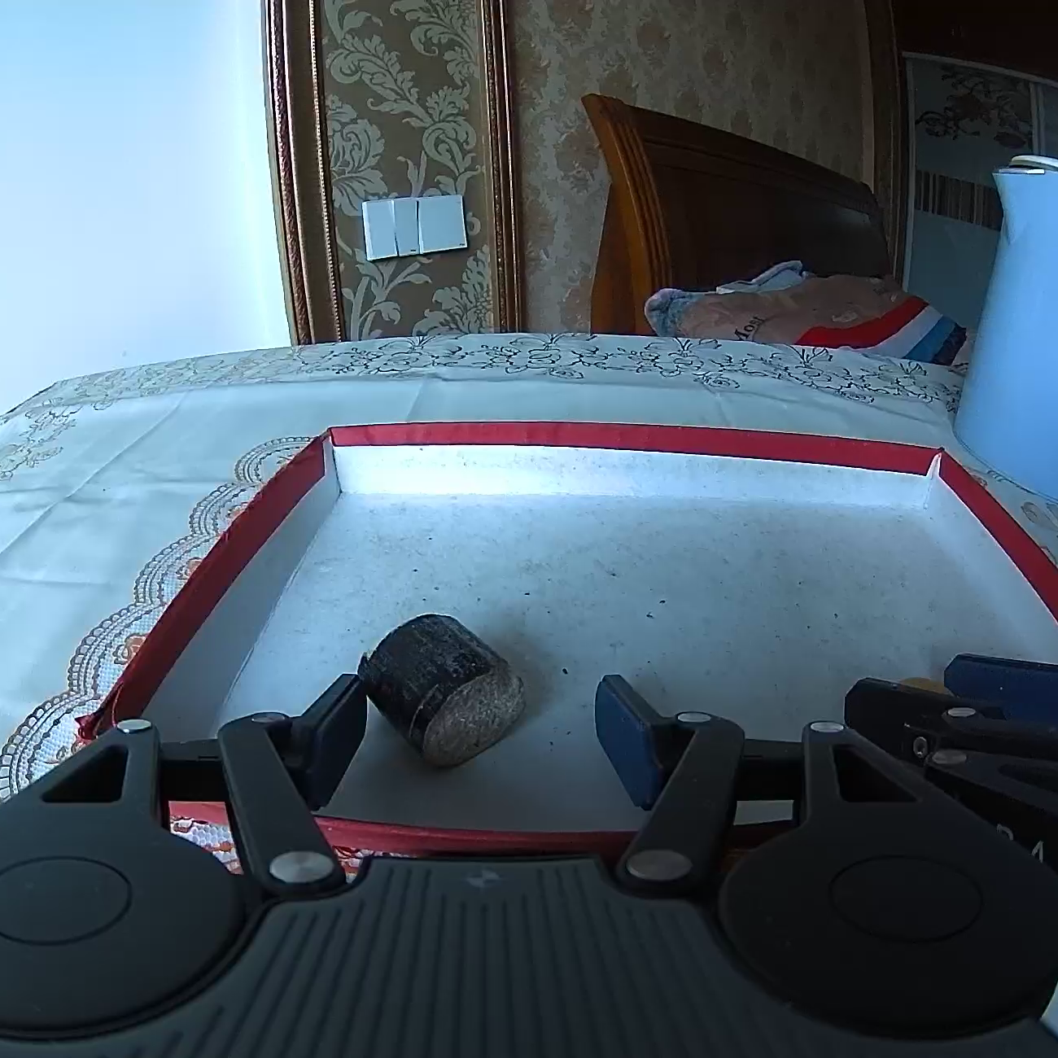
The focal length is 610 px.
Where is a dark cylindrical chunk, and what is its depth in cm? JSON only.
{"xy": [444, 697], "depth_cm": 14.3}
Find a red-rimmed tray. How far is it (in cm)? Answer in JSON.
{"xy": [634, 440], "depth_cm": 26.9}
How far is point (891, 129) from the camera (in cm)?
186.4
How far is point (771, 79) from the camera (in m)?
1.269
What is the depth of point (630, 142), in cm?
96.1
